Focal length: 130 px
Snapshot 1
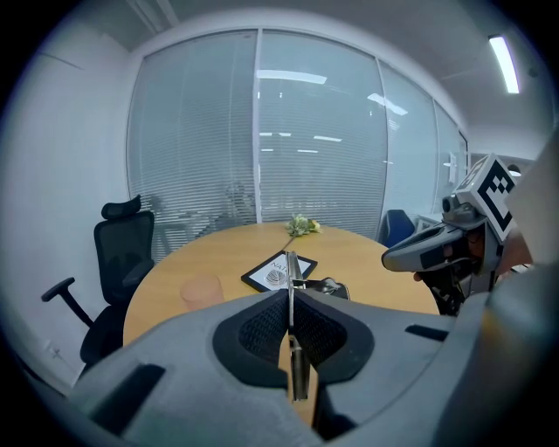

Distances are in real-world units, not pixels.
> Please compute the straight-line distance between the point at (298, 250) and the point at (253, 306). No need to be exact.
The 3D distance between the point at (298, 250) and the point at (253, 306) comes to 46 centimetres.
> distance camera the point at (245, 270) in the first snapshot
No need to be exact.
Looking through the camera, the point at (245, 270) in the first snapshot is about 40 centimetres away.
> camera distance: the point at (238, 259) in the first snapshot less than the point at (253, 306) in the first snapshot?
No.
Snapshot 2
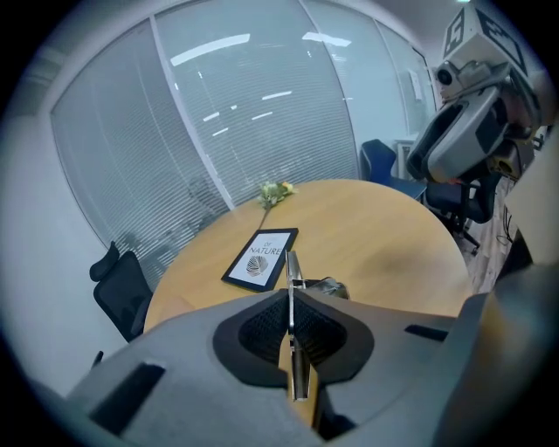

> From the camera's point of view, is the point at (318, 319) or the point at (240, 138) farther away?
Comparing the point at (240, 138) with the point at (318, 319), the object at greater depth is the point at (240, 138).
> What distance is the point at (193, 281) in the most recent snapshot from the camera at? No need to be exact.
The point at (193, 281) in the most recent snapshot sits 35 centimetres from the camera.
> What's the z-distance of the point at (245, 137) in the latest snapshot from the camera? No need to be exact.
The distance from the camera to the point at (245, 137) in the latest snapshot is 67 centimetres.
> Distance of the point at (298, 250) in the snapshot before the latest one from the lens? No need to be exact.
In camera coordinates, the point at (298, 250) in the snapshot before the latest one has a depth of 53 centimetres.
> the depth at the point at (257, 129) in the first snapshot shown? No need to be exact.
The z-distance from the camera to the point at (257, 129) in the first snapshot shown is 72 centimetres.
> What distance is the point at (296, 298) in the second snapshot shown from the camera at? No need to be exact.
The depth of the point at (296, 298) in the second snapshot shown is 9 centimetres.
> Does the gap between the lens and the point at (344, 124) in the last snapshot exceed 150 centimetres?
No.
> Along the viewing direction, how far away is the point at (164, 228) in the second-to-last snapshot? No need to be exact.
The camera depth at the point at (164, 228) in the second-to-last snapshot is 84 centimetres.
